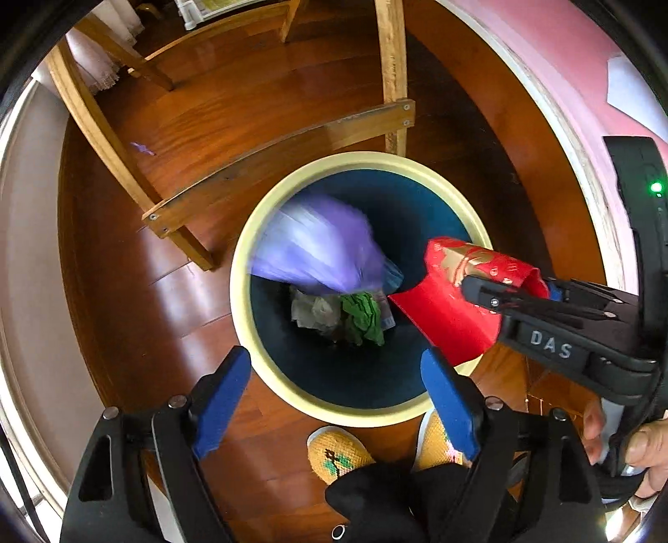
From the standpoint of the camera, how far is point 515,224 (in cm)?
47.1

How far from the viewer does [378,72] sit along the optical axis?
0.460m

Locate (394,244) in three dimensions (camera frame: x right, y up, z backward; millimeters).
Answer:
(91, 55, -368)

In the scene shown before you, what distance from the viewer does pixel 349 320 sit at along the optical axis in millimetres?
361

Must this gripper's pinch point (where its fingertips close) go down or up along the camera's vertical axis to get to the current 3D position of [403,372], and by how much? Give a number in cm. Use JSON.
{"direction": "down", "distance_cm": 6.4}

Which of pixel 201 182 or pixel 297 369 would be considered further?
pixel 201 182

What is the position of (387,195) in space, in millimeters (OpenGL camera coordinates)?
(57, 91, -256)

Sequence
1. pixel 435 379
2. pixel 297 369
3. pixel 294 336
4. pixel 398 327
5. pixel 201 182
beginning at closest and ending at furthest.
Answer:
pixel 435 379, pixel 297 369, pixel 201 182, pixel 294 336, pixel 398 327

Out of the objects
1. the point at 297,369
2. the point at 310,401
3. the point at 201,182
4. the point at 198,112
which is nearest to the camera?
the point at 310,401

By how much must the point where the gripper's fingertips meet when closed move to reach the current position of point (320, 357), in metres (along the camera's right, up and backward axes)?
(-0.016, -0.064, -0.198)

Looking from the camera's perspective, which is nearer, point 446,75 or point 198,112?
point 198,112

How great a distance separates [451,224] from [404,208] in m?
0.060

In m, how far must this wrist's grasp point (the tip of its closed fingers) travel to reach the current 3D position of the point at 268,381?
0.083

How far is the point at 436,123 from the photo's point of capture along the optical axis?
46.1 centimetres

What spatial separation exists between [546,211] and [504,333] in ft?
1.195

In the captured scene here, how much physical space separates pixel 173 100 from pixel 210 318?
1.741 feet

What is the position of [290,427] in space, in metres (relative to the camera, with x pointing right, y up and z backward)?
(-0.081, -0.276, -0.430)

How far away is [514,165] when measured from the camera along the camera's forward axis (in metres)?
0.316

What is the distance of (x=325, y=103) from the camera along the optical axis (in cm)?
44.7

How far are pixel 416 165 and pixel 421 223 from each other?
8.5 cm

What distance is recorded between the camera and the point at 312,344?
0.359 m

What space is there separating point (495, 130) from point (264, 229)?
40.9 centimetres

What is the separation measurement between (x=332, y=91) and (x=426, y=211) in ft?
1.351

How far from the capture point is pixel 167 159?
410mm

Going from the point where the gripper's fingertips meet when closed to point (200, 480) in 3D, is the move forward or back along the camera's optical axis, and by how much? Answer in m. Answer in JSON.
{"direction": "back", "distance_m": 0.086}

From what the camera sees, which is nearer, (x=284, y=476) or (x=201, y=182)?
(x=201, y=182)

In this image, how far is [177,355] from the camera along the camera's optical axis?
414 mm
